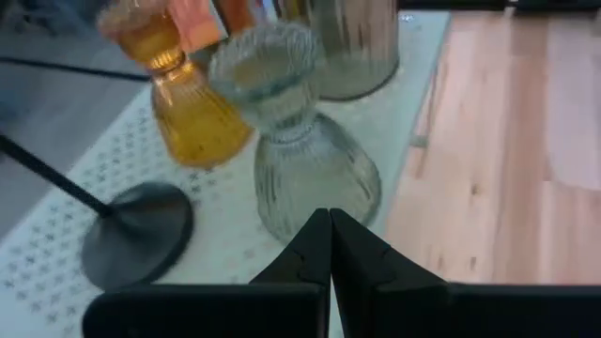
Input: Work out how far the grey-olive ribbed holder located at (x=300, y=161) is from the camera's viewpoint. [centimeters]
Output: Its depth is about 14.6 cm.
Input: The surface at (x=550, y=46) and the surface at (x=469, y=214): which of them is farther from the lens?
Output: The surface at (x=550, y=46) is further away.
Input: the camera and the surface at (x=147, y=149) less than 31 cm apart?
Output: Yes.
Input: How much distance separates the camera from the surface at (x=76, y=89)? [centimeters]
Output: About 210.6 cm.
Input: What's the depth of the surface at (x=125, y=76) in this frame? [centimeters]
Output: Roughly 211.8 cm.
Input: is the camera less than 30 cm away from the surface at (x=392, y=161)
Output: Yes.
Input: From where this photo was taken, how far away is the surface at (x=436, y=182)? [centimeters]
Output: Estimated at 32.4 cm.
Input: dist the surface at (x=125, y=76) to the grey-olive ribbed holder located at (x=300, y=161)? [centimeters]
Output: About 242.5 cm, straight-line.
